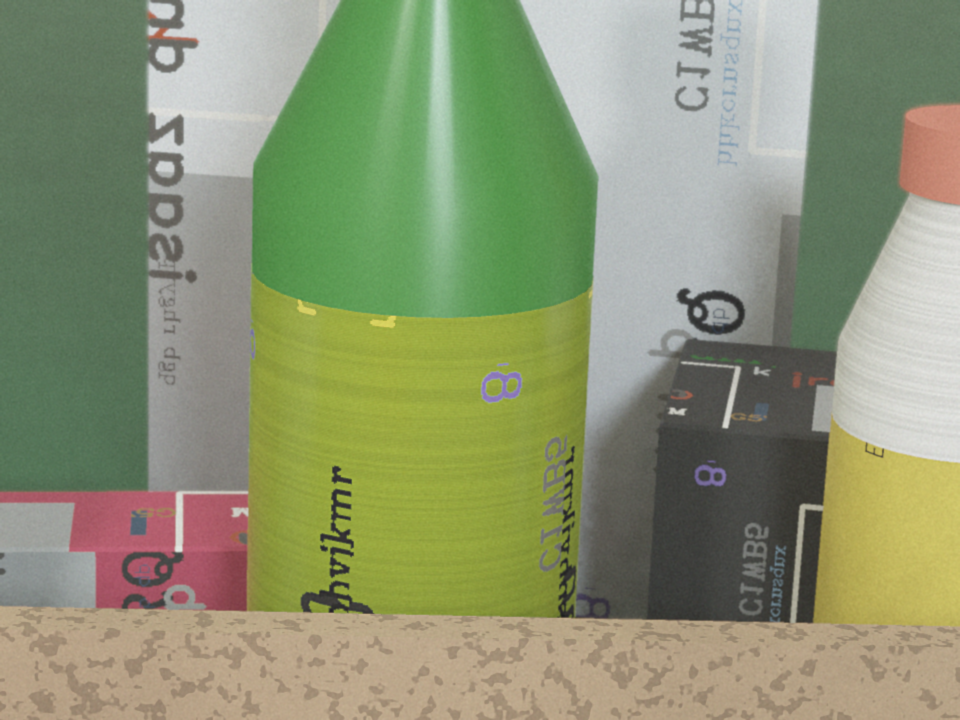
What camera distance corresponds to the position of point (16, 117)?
44.75 inches

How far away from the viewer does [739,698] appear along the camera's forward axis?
405 millimetres

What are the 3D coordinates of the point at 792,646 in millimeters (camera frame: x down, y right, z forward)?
(47, 51, 403)

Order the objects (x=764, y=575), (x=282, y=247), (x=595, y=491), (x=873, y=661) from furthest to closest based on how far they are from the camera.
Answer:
(x=595, y=491) → (x=764, y=575) → (x=282, y=247) → (x=873, y=661)

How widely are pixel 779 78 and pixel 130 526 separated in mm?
176

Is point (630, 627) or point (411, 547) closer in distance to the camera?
point (630, 627)

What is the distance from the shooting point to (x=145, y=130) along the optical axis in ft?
3.676

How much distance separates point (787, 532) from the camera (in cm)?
51.6

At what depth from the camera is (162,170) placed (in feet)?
1.903

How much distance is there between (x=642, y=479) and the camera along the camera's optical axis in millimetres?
587

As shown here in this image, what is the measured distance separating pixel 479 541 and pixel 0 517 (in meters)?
0.129

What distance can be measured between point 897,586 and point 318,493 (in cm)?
11.2

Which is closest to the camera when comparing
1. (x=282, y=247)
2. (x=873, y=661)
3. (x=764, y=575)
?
(x=873, y=661)

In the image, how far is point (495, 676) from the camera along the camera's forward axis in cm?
40.2

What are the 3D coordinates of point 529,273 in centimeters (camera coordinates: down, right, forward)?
(-1.5, 0.9, 43.6)

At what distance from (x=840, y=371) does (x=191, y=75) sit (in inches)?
7.22

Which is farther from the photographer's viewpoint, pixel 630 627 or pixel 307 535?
pixel 307 535

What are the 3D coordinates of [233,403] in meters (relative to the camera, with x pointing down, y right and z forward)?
(0.011, -0.060, 0.595)

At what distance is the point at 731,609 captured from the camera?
0.523m

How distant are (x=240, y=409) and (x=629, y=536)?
3.90 inches

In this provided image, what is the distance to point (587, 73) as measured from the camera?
0.560 m

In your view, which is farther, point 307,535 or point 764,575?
point 764,575

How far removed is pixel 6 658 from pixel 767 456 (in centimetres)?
18.0
